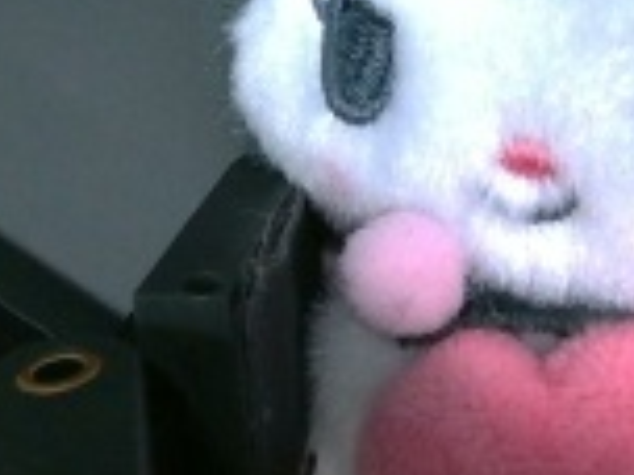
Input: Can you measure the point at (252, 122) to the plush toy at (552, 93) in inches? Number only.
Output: 1.0
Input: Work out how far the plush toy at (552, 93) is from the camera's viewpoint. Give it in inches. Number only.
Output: 2.4
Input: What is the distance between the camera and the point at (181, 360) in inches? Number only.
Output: 2.8
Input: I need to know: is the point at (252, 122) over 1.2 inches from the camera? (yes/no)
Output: yes
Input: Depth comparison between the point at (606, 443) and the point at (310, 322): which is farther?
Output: point at (310, 322)
